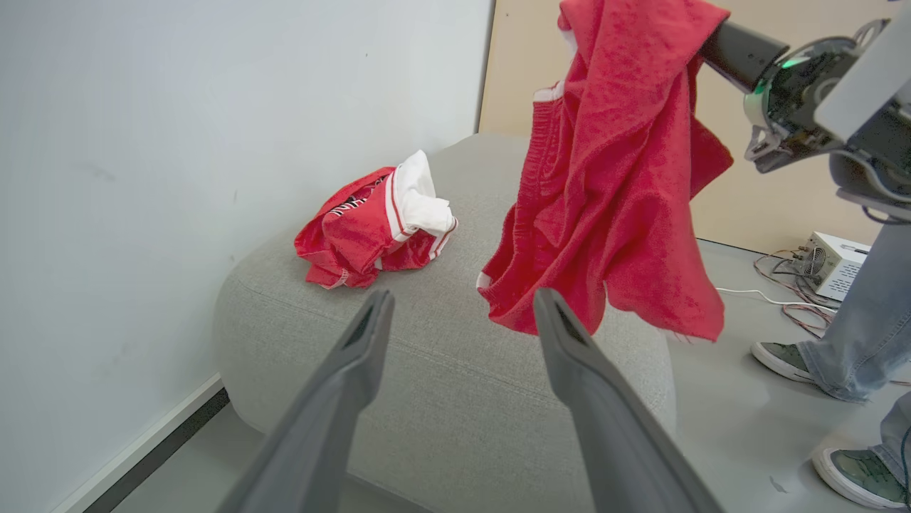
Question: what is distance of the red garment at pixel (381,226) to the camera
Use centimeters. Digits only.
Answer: 37.2

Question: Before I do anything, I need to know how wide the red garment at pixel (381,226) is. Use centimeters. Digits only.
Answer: 16.3

